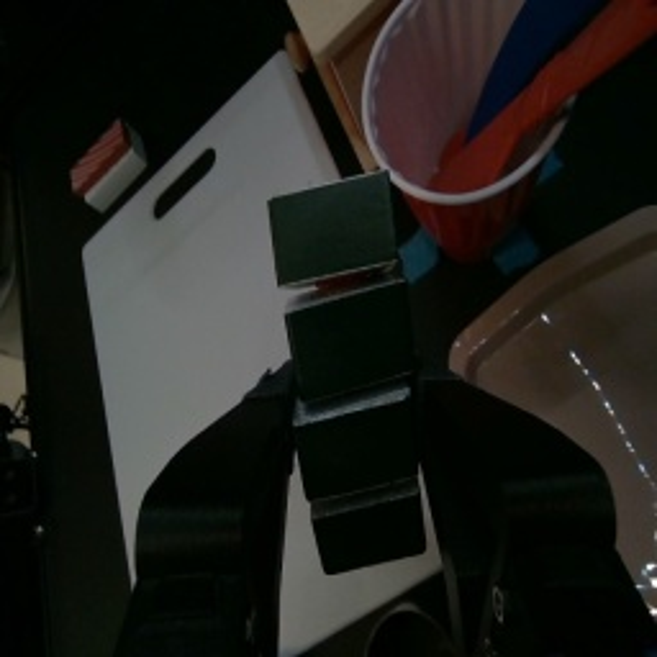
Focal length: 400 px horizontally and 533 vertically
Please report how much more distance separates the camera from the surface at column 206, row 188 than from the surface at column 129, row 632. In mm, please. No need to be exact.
319mm.
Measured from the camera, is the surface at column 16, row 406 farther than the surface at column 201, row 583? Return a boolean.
True
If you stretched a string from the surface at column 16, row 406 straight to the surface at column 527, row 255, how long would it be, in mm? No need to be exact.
486mm.
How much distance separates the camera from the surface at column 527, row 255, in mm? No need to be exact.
265mm.
